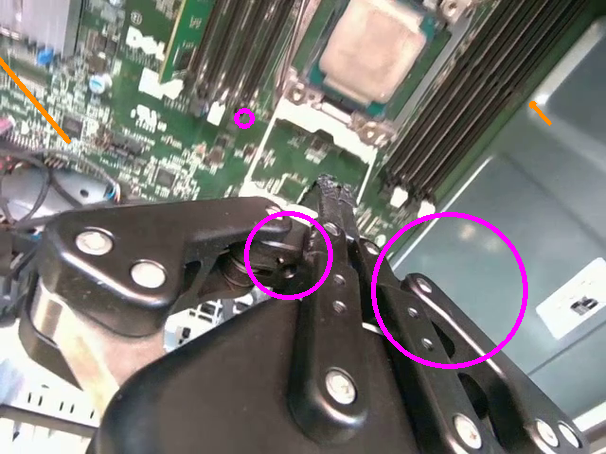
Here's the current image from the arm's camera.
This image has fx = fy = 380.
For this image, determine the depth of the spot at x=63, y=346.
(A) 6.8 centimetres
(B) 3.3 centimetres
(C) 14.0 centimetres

A

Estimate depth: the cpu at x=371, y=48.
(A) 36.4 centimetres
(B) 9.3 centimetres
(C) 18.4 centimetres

C

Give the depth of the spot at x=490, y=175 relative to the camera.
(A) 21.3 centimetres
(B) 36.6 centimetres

A

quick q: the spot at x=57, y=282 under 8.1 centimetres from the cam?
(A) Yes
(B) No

A

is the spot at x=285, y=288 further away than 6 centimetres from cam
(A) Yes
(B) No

A

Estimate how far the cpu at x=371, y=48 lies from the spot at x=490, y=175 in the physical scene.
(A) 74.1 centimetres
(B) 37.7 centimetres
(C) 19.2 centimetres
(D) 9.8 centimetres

D

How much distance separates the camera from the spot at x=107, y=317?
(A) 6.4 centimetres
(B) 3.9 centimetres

A

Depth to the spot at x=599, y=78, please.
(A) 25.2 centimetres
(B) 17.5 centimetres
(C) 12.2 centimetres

B

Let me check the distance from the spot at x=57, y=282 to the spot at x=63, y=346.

1.3 centimetres

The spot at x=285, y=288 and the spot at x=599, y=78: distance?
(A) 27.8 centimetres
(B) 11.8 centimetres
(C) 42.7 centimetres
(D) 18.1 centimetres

D

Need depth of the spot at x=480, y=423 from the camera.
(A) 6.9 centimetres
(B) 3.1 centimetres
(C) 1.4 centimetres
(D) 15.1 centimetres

A

